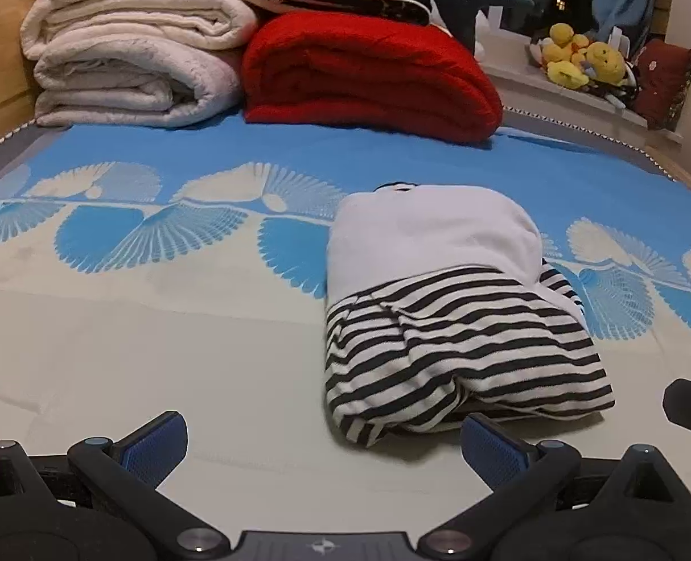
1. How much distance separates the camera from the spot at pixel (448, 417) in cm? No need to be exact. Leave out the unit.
30
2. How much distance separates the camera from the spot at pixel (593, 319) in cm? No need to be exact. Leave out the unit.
46
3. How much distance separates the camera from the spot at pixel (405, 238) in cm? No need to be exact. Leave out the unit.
38
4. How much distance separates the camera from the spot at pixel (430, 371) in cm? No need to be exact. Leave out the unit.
27
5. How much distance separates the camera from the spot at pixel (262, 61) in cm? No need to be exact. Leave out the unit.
79
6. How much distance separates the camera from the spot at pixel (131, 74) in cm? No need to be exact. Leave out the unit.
78
